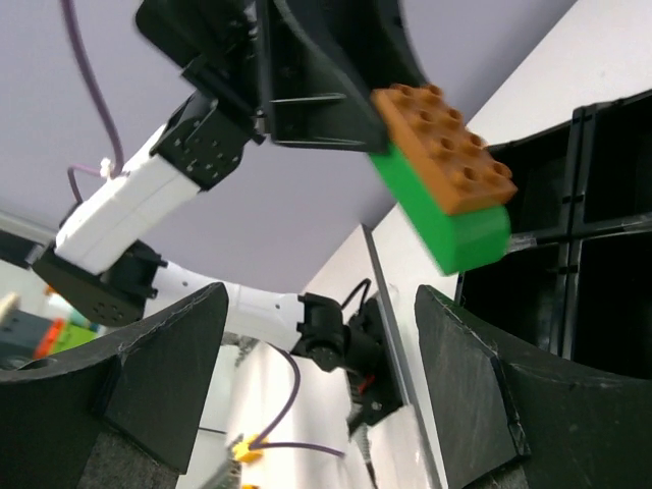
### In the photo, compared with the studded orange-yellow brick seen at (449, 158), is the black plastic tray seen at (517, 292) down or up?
down

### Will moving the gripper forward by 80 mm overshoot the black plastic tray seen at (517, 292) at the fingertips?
No.

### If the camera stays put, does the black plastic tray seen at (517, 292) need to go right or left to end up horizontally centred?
left

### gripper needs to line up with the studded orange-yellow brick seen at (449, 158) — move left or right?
right

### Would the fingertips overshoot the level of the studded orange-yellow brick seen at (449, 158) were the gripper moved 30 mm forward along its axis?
No.

